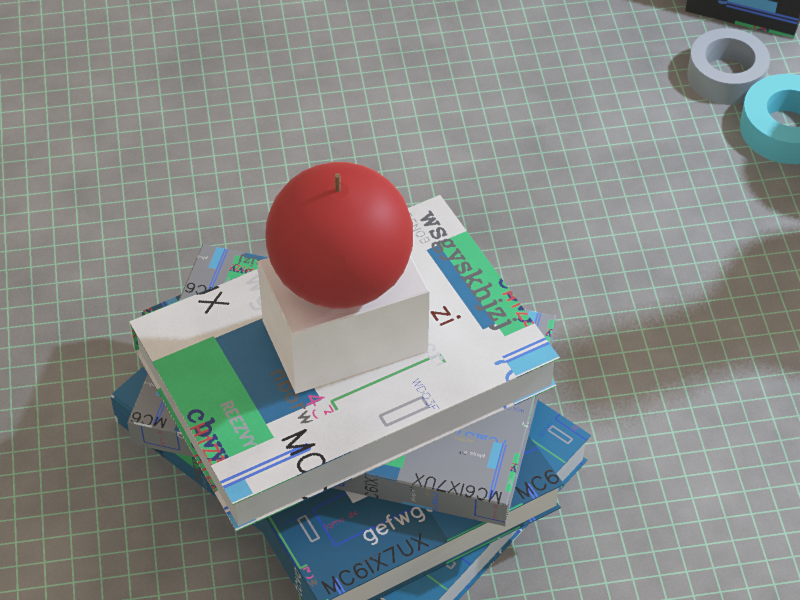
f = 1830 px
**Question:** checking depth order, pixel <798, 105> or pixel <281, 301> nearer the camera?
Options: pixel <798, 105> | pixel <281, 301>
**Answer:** pixel <281, 301>

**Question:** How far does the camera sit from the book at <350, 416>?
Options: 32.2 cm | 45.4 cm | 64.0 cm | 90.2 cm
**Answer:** 90.2 cm

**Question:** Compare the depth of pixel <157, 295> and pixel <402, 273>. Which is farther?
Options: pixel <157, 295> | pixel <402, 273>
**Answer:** pixel <157, 295>

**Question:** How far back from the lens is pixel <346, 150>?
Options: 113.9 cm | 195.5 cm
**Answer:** 113.9 cm

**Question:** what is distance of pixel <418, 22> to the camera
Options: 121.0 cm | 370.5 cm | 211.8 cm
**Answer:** 121.0 cm

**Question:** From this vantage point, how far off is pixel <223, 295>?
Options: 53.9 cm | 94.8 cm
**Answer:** 94.8 cm

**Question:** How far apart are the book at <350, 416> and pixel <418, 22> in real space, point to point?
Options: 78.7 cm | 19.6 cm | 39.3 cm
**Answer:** 39.3 cm

